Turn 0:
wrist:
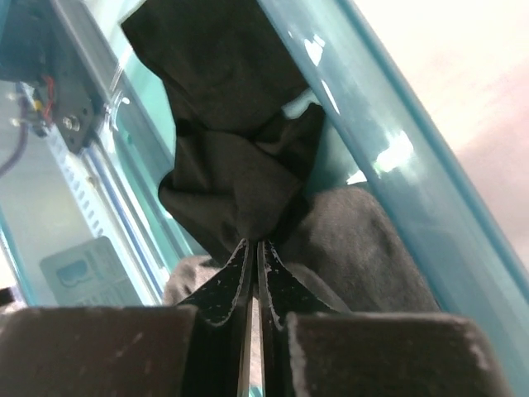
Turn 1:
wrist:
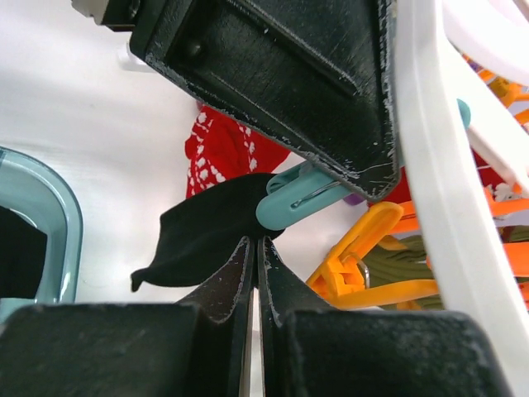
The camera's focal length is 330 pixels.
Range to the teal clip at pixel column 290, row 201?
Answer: 121 mm
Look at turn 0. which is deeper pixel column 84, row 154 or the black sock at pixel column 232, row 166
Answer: Pixel column 84, row 154
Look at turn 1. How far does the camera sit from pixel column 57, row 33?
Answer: 419 mm
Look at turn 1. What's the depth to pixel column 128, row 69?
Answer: 457 mm
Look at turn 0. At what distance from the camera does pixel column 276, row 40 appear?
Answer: 148 mm
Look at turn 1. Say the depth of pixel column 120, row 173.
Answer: 420 mm
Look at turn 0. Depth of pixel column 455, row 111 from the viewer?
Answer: 118 mm
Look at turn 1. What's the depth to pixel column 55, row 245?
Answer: 358 mm
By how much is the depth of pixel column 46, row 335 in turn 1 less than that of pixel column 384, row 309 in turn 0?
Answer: 86 mm
